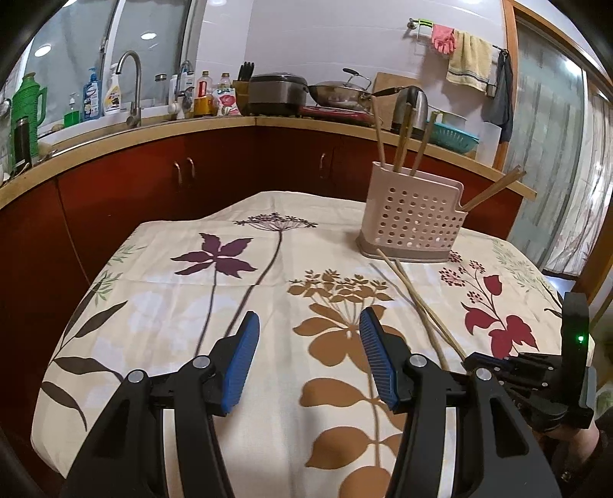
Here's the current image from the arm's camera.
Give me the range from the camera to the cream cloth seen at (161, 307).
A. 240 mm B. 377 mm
A

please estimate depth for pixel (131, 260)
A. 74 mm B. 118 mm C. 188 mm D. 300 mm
D

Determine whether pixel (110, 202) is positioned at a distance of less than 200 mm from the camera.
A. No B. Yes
A

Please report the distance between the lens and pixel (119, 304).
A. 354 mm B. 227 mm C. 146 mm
B

